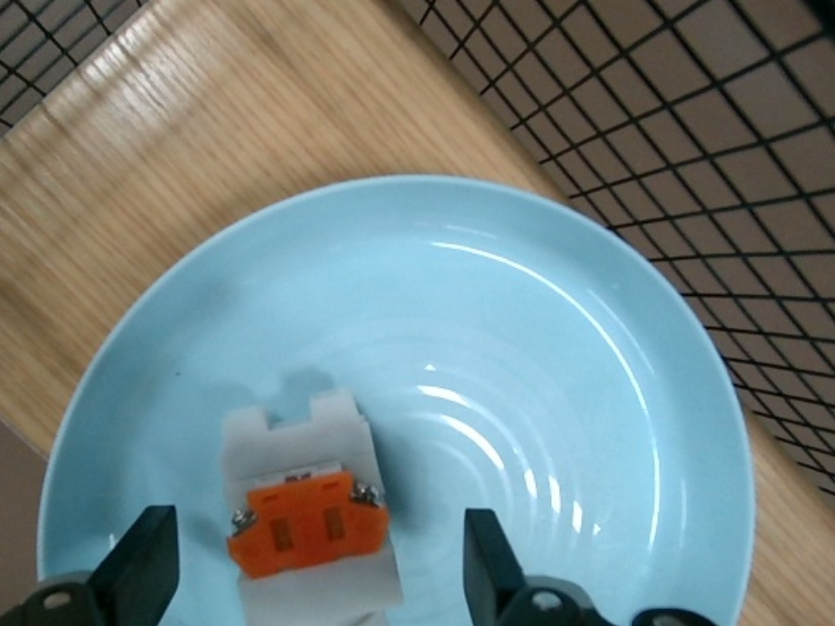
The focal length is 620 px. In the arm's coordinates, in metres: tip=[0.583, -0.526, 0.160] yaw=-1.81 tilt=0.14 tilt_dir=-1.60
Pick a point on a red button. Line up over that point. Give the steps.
Red button: pixel (311, 536)
Going straight down, the gripper lands at: (319, 552)
Error right in the image ≈ -0.003 m
Error up in the image ≈ 0.017 m
Image right, in the arm's axes = (cos(yaw), sin(yaw)) = (cos(-1.81), sin(-1.81)) = (-0.237, -0.972)
Image up, in the arm's axes = (-sin(yaw), cos(yaw)) = (0.972, -0.237)
Move = error right × image right + error up × image up = -0.003 × (-0.237, -0.972) + 0.017 × (0.972, -0.237) = (0.017, -0.001) m
Goal = tip + move = (0.583, -0.526) + (0.017, -0.001) = (0.600, -0.527) m
Length of the move = √(0.017² + (-0.001)²) = 0.017 m
Lined up before moving (within 0.02 m)? 0.017 < 0.02, so yes
